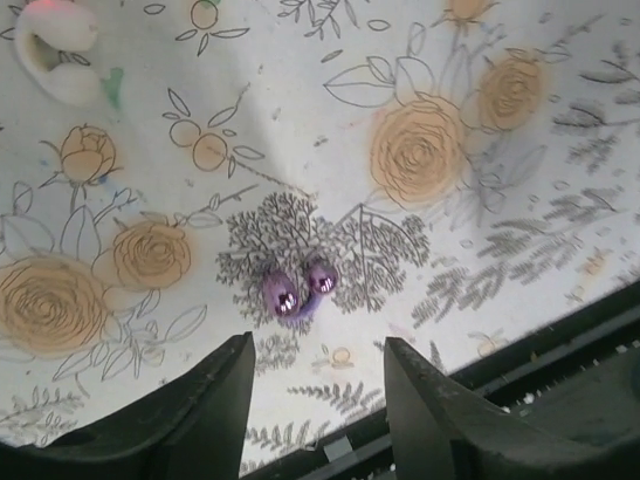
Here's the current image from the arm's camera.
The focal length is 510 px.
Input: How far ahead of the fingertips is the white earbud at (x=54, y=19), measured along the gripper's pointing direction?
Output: ~2.4 inches
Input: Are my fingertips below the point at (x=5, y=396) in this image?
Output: No
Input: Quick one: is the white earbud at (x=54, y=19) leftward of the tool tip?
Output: Yes
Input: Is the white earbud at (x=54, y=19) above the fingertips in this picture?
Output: Yes
